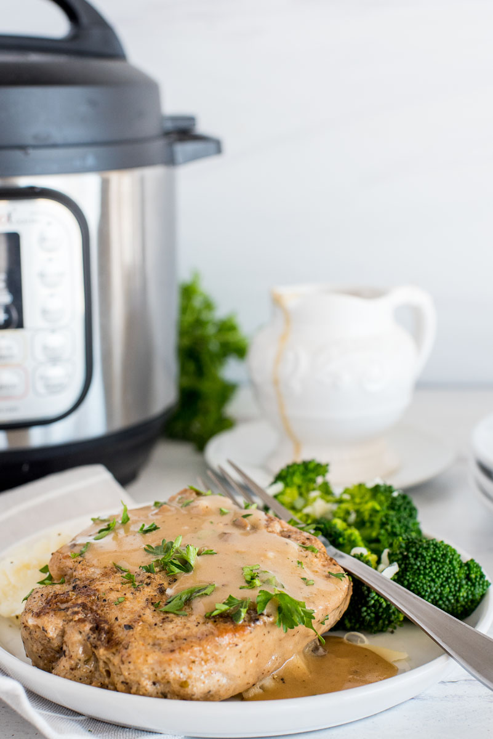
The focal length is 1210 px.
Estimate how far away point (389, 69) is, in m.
0.909
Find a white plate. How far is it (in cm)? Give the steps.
Location: (263, 443)
Edges: (206, 447), (454, 456)
Size in pixels = √((454 − 206)² + (456 − 447)²) = 248 px
True size ≈ 16.1 cm
Depth = focal length × true size / size in pixels = 1210 × 16.1 / 248 = 78.6 cm
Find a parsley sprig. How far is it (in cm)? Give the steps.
Location: (284, 603)
Edges: (215, 603), (314, 616)
Size in pixels = √((314 − 215)² + (616 − 603)²) = 100 px
True size ≈ 4.1 cm
Depth = focal length × true size / size in pixels = 1210 × 4.1 / 100 = 49.6 cm
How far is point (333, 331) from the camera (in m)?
0.726
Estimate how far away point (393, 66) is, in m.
0.908
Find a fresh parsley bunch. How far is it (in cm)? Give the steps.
Location: (203, 367)
Edges: (197, 274), (199, 448)
Size in pixels = √((199 − 197)² + (448 − 274)²) = 174 px
True size ≈ 12.5 cm
Depth = focal length × true size / size in pixels = 1210 × 12.5 / 174 = 86.9 cm
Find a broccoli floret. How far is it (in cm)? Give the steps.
Location: (378, 514)
Edges: (338, 500), (420, 529)
Size in pixels = √((420 − 338)² + (529 − 500)²) = 87 px
True size ≈ 4.4 cm
Depth = focal length × true size / size in pixels = 1210 × 4.4 / 87 = 61.2 cm
